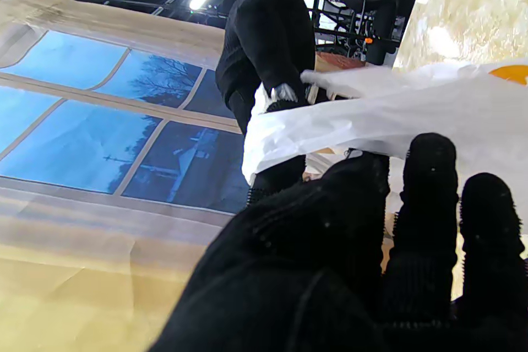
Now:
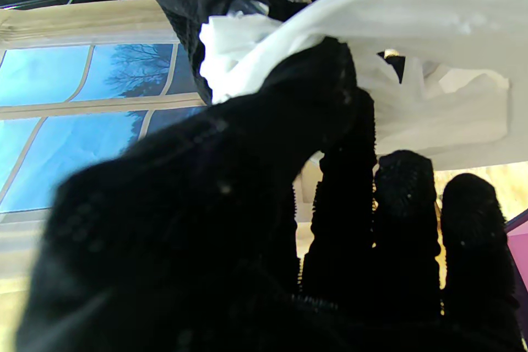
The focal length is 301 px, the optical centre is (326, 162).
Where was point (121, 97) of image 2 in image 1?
[142, 100]
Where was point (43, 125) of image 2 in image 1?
[61, 105]
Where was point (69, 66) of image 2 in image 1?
[102, 60]
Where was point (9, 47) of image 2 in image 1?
[52, 28]
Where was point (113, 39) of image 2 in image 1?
[149, 49]
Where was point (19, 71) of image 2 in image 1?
[53, 50]
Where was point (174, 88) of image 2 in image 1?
[192, 106]
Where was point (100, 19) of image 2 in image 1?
[143, 28]
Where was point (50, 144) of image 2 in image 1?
[61, 124]
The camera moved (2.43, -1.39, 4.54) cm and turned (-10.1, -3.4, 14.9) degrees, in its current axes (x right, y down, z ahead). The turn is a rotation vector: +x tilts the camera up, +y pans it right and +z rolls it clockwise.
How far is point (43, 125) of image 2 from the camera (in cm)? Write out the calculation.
Match in image 1: (61, 105)
Lens distortion: small
With the camera's turn undone = (61, 105) rotated by (10.1, 3.4, -14.9) degrees = (72, 121)
Disparity in x = 72 - 43 = 29 px
Pixels from centre = 72 - 326 = -254 px
Depth = (focal length × move right - pixels from centre × move ahead) / disparity = (301 × 2.43 - (-254) × 4.54) / 29 = (731.43 - (-1153.16)) / 29 = 1884.59 / 29 = 65.0 cm
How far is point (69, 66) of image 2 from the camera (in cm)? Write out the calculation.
Match in image 1: (102, 60)
Lens distortion: small
With the camera's turn undone = (102, 60) rotated by (10.1, 3.4, -14.9) degrees = (91, 65)
Disparity in x = 91 - 69 = 22 px
Pixels from centre = 91 - 326 = -235 px
Depth = (focal length × move right - pixels from centre × move ahead) / disparity = (301 × 2.43 - (-235) × 4.54) / 22 = (731.43 - (-1066.9)) / 22 = 1798.33 / 22 = 81.7 cm
